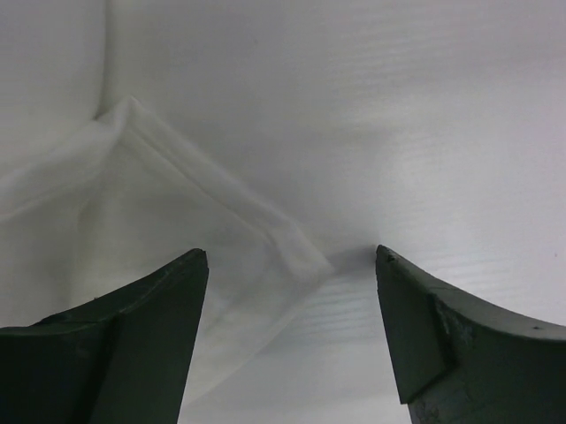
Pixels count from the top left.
The camera is separated from the spot at pixel (x=311, y=348) by 16.4 cm.
The camera is separated from the spot at pixel (x=143, y=336) by 8.7 cm.
Between the spot at pixel (x=378, y=208) and the spot at pixel (x=536, y=106), the distance is 7.1 cm.
The camera depth at the spot at pixel (x=531, y=385) is 5.4 cm.
The image puts the spot at pixel (x=536, y=106) at a depth of 13.1 cm.
Measured from the camera, the farther of the spot at pixel (x=378, y=208) and the spot at pixel (x=93, y=318) is the spot at pixel (x=378, y=208).
As the crow flies, the spot at pixel (x=81, y=379) to the spot at pixel (x=143, y=336) is 2.4 cm.
Along the camera's viewing axis, the spot at pixel (x=81, y=379) is 6.2 cm out.
